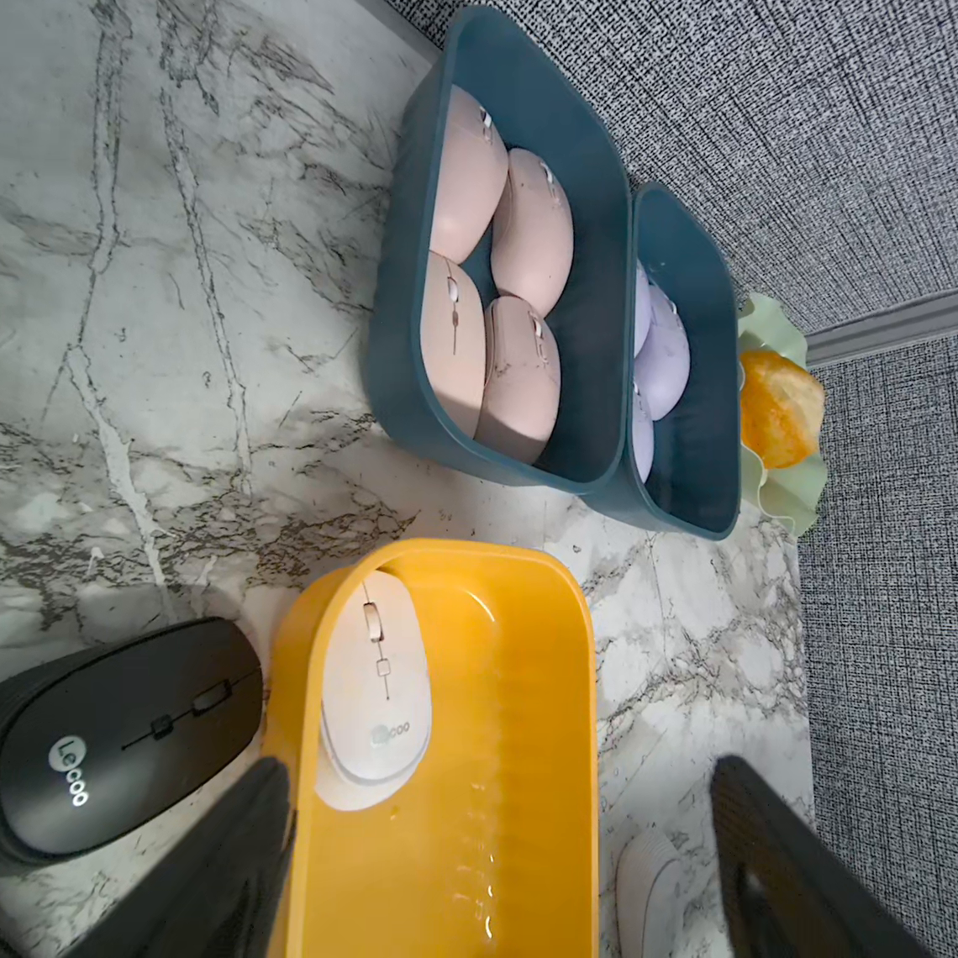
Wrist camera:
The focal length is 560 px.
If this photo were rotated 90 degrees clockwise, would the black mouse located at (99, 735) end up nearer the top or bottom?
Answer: Top
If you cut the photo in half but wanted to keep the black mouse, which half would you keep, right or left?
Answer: Left
